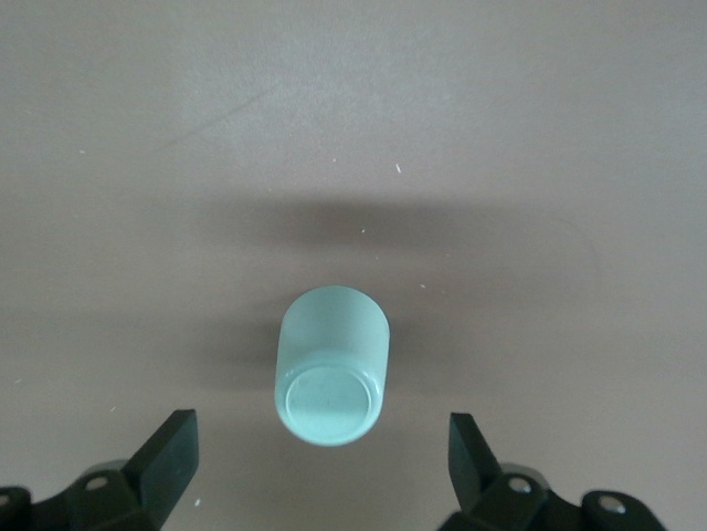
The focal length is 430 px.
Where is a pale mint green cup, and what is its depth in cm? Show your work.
Location: (335, 332)
Endpoints: (278, 361), (386, 370)
Span in pixels = sqrt((386 - 278)^2 + (370 - 361)^2) = 108 px
Real span ≈ 6.1 cm
Distance from the camera = focal length * real span / span in pixels = 430 * 6.1 / 108 = 24.3 cm
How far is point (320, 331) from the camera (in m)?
0.239
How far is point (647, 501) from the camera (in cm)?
34.1
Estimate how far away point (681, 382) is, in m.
0.312
